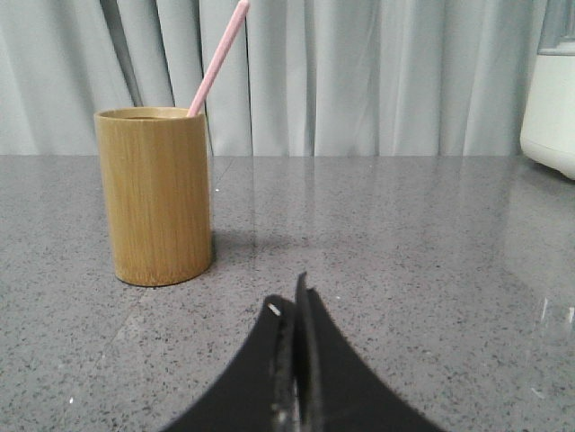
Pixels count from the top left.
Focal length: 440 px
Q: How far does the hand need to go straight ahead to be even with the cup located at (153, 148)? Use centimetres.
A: ~21.0 cm
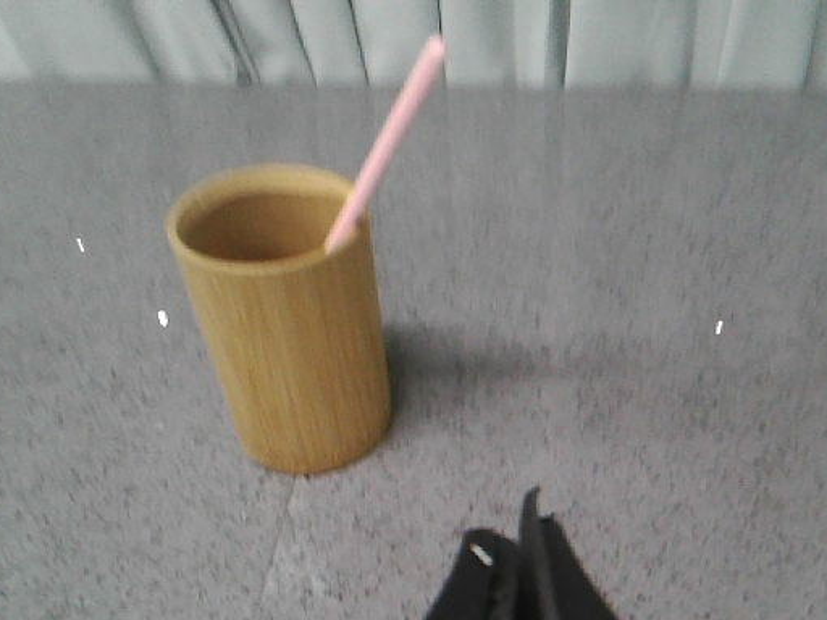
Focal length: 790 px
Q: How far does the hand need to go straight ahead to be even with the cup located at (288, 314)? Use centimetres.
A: ~21.4 cm
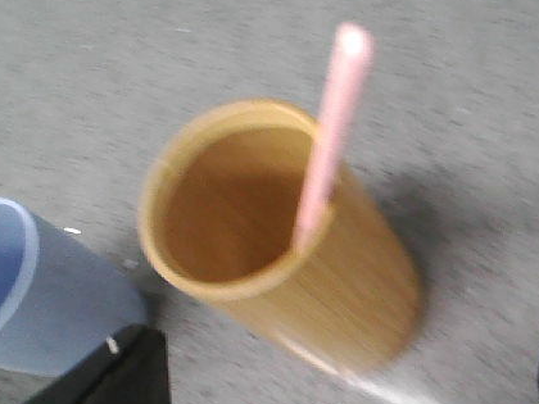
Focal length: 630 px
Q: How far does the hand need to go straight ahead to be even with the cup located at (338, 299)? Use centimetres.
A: ~12.1 cm
